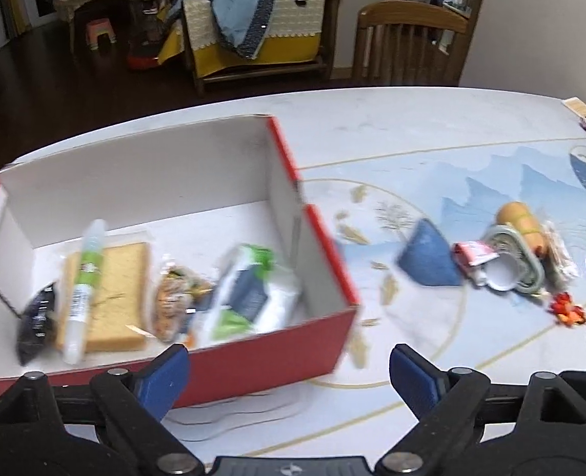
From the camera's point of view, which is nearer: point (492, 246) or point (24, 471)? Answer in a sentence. Point (24, 471) is the nearer one.
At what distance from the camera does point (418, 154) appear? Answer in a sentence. It's 0.502 m away.
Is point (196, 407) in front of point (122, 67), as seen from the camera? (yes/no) yes
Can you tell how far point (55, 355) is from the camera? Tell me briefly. Looks like 0.280 m.
